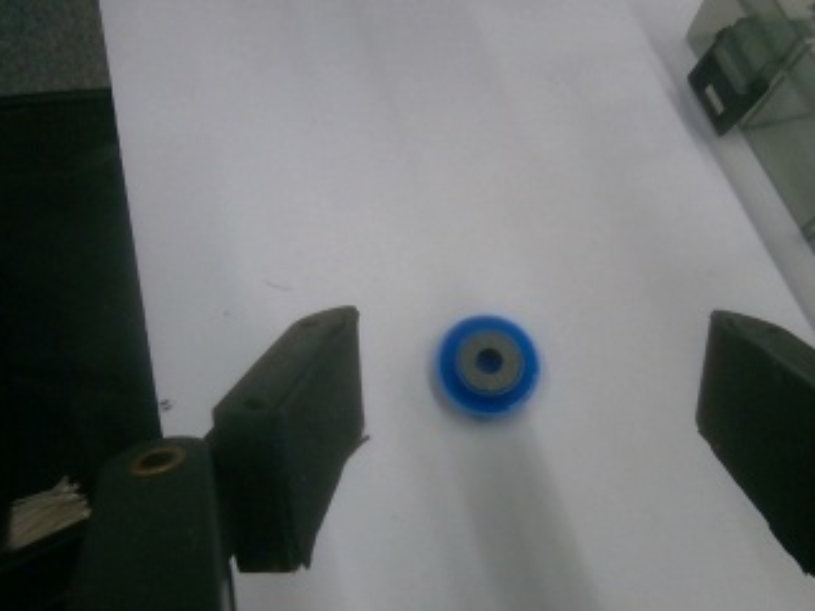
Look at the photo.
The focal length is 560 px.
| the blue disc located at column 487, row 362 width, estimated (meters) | 0.028 |
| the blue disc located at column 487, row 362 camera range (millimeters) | 157 |
